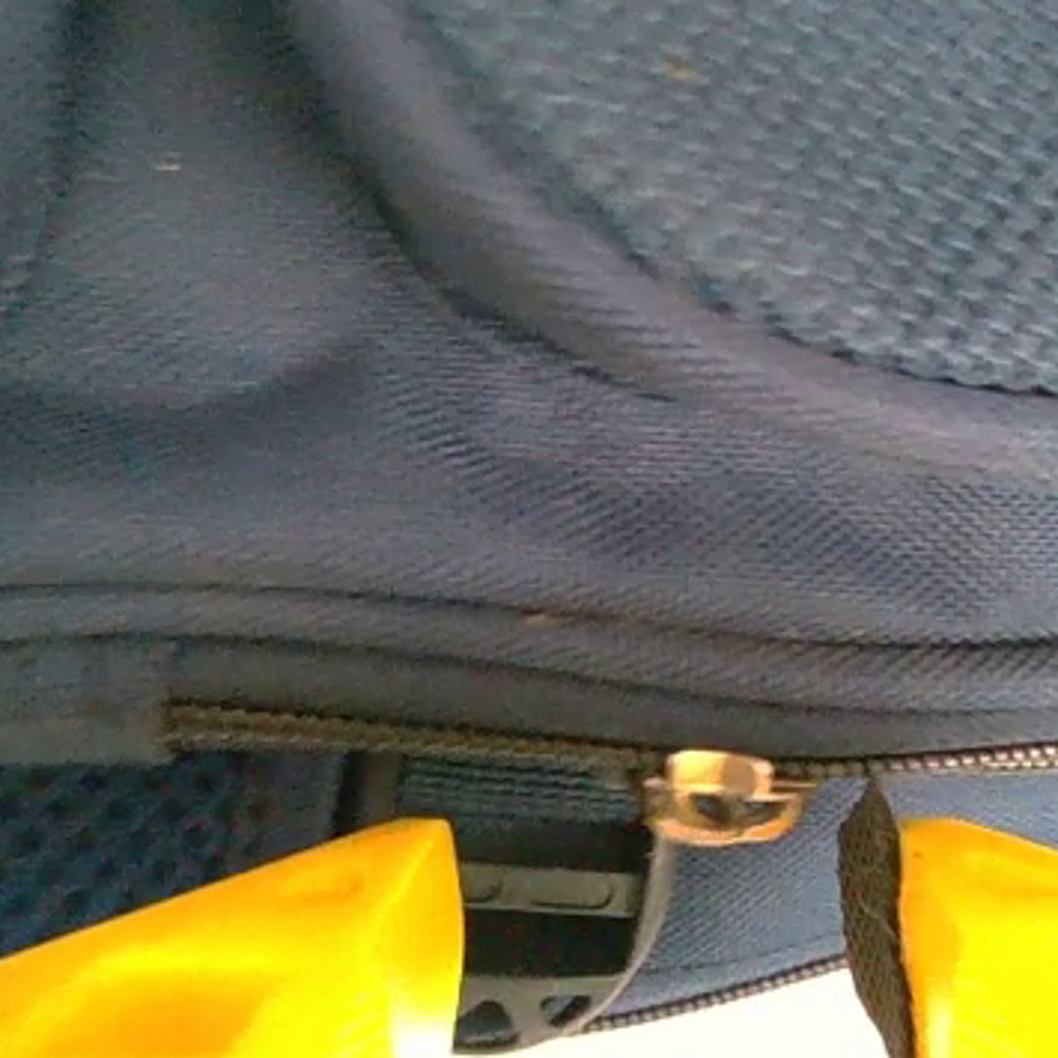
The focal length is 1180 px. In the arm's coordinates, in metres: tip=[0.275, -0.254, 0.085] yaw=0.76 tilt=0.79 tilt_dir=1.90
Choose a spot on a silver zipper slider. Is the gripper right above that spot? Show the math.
Silver zipper slider: pixel (719, 791)
Going straight down, the gripper lands at: (604, 851)
Offset right in the image ≈ 0.008 m
Offset up in the image ≈ 0.007 m
Image right, in the arm's axes = (cos(yaw), sin(yaw)) = (cos(0.76), sin(0.76)) = (0.725, 0.689)
Image up, in the arm's axes = (-sin(yaw), cos(yaw)) = (-0.689, 0.725)
Move = offset right × image right + offset up × image up = 0.008 × (0.725, 0.689) + 0.007 × (-0.689, 0.725) = (0.001, 0.011) m
Goal = tip + move = (0.275, -0.254) + (0.001, 0.011) = (0.276, -0.243) m
Distance to move = √(0.001² + 0.011²) = 0.011 m
Lined up (within 0.02 m)? 0.011 < 0.02, so yes
